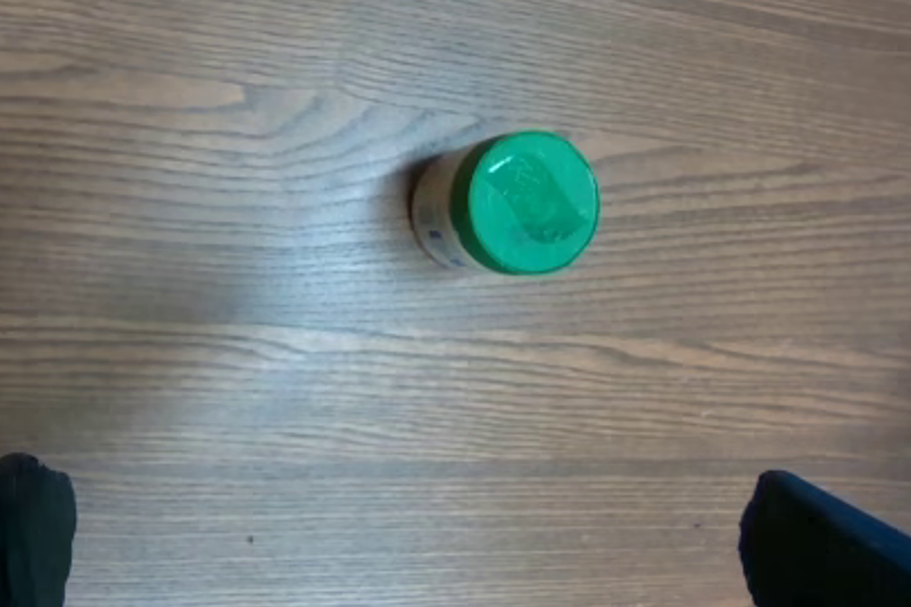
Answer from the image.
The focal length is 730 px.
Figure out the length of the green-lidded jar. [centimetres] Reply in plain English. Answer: I make the green-lidded jar about 9.3 cm.
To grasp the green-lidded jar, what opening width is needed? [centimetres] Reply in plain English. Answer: About 6.1 cm.
